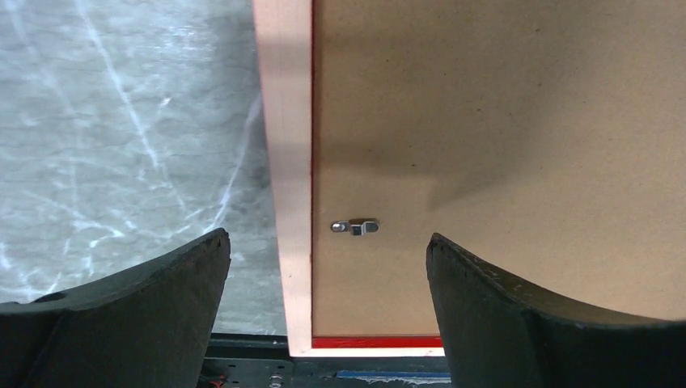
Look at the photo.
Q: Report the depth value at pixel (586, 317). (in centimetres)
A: About 6.4 centimetres.
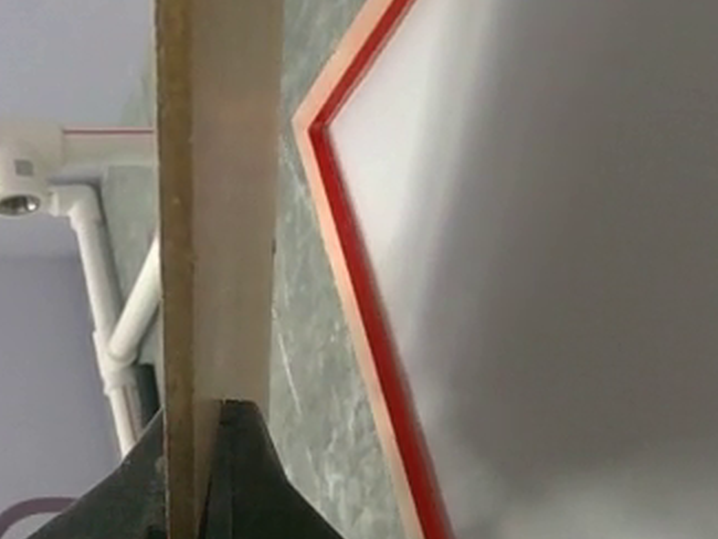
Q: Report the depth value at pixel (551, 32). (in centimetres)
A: About 37.4 centimetres.
